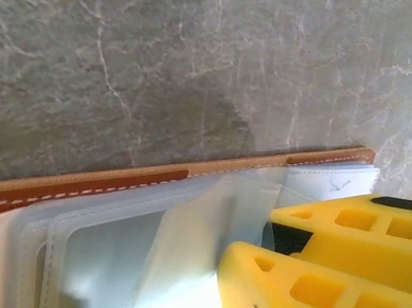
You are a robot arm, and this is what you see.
Input: More than 13 centimetres between the camera and the surface at 56,7? (Y/N)
Output: N
Input: How much more distant than the surface at 150,68 is the surface at 308,151?
Output: ~5.8 centimetres
Input: Does the camera see the surface at 20,92 at a greater distance than the greyish rectangle located at 106,268? (Y/N)
Output: N
Input: quick check: the surface at 219,218 or the surface at 23,146 closer to cam?
Output: the surface at 23,146
Input: Depth estimate for the surface at 265,46, please.
Output: ~11.1 centimetres
Input: Find the distance between the surface at 308,151 and the greyish rectangle located at 106,268.
Output: ~8.2 centimetres
